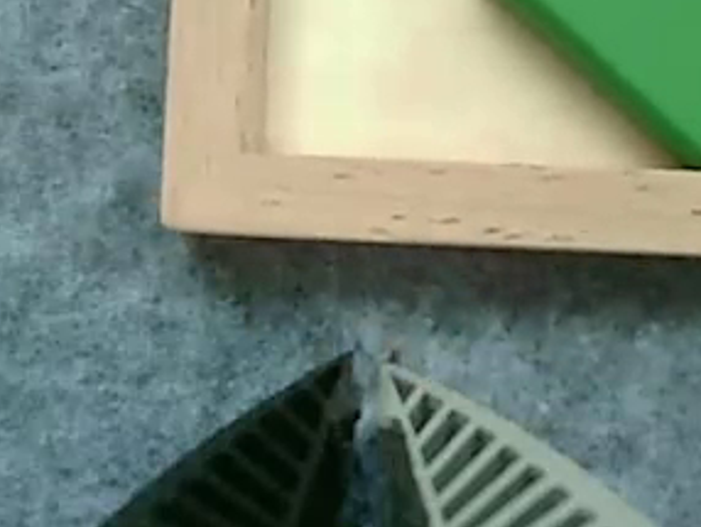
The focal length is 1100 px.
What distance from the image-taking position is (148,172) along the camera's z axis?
13.6 centimetres

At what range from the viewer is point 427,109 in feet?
0.422

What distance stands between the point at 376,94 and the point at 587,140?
25 mm

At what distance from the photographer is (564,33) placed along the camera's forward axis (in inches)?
4.68

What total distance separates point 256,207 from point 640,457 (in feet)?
0.173

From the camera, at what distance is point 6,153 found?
5.46 inches

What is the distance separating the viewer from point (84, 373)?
0.449ft

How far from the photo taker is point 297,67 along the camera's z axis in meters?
0.130

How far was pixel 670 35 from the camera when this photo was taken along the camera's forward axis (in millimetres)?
117

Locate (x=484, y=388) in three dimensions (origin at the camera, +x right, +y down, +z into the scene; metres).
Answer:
(0.016, 0.015, 0.130)

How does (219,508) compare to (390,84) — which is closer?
(219,508)

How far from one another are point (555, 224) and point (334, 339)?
0.030 metres

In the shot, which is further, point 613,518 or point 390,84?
point 390,84

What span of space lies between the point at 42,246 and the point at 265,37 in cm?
3.7

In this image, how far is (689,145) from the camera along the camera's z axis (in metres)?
0.117

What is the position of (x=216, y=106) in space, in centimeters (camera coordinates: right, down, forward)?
(-1.5, -1.8, 12.6)

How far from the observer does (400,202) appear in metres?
0.124

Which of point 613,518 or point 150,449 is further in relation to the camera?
point 150,449

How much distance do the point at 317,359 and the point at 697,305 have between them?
0.148 ft

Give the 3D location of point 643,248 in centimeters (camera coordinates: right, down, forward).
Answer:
(3.2, -0.2, 11.9)
